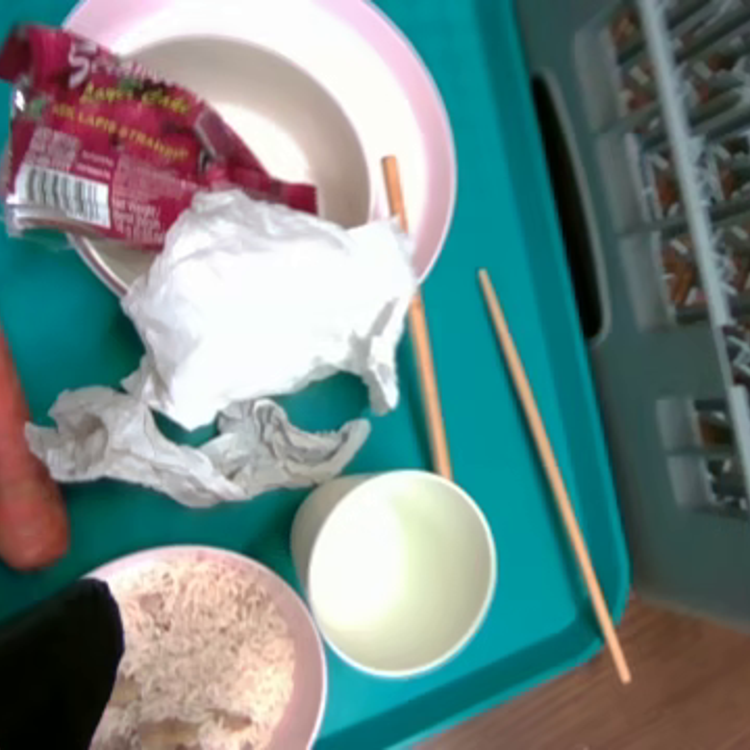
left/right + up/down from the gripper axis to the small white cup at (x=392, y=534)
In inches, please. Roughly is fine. The gripper should go 1 inch left and 5 inches down.
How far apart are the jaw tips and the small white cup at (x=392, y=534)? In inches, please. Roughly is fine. Around 8 inches, I'd say.
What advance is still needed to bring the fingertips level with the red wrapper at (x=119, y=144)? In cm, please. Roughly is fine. About 20 centimetres along the axis.
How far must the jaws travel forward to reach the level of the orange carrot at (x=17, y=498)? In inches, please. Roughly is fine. 6 inches forward.
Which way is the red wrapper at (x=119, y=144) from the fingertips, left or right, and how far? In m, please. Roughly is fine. For the red wrapper at (x=119, y=144): 0.12 metres left.
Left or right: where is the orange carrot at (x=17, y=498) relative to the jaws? That's left.
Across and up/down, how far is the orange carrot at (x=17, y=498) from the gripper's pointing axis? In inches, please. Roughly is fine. To center the orange carrot at (x=17, y=498) on the tool axis, the gripper moves 6 inches left and 3 inches down.
